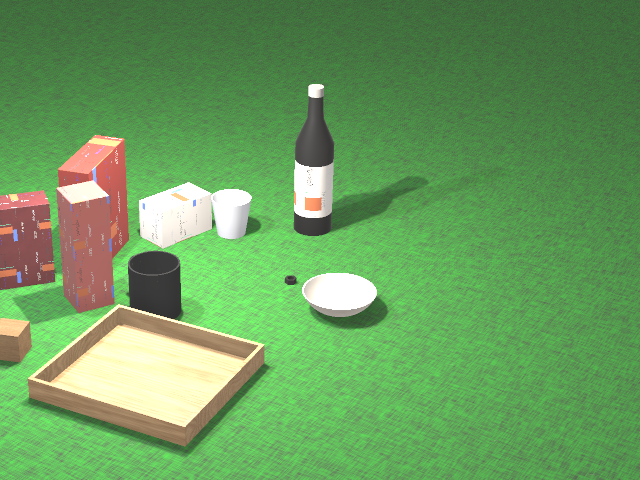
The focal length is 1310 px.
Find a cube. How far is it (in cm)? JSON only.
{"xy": [14, 339], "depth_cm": 214.7}
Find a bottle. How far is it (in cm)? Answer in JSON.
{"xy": [314, 170], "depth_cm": 253.3}
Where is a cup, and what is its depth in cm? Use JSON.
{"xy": [231, 212], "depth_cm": 254.1}
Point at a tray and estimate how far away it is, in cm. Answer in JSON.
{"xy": [148, 373], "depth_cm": 214.2}
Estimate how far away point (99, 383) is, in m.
2.113
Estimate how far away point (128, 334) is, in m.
2.248
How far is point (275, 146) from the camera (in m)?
2.991
